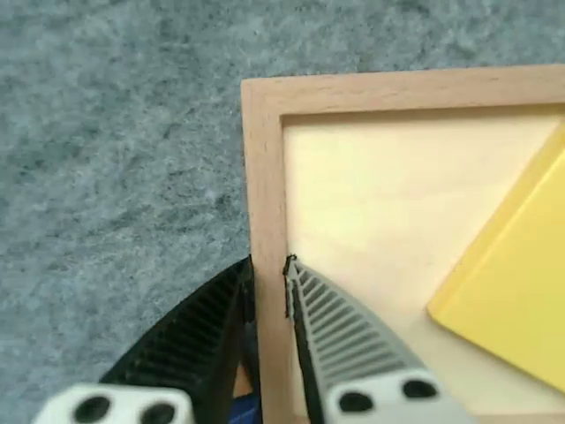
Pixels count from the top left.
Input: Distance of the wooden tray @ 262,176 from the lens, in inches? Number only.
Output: 4.5
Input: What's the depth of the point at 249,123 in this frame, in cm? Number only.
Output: 11.2
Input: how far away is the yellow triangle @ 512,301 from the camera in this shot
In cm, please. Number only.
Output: 11.6
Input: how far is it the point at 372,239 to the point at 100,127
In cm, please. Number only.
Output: 8.7
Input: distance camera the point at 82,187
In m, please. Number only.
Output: 0.119
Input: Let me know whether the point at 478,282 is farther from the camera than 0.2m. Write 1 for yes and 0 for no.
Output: 0
